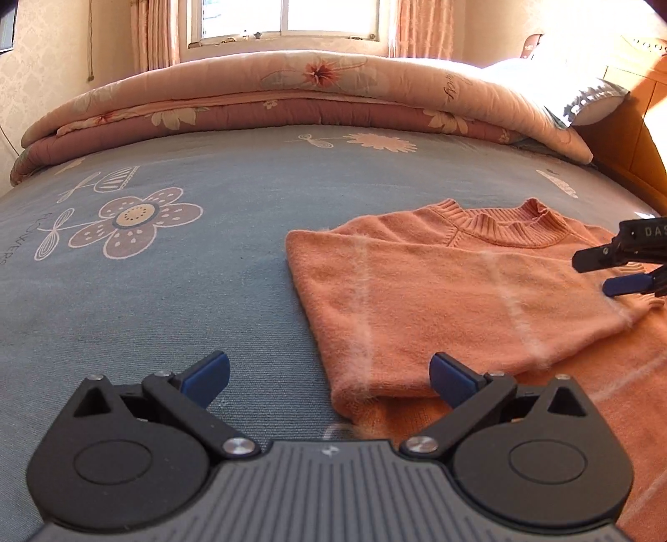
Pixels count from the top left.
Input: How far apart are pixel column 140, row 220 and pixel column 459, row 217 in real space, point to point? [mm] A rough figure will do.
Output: 357 millimeters
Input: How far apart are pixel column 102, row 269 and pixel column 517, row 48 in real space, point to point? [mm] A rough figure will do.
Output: 2132 millimeters
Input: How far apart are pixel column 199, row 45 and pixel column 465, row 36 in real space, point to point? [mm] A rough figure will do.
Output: 2017 millimeters
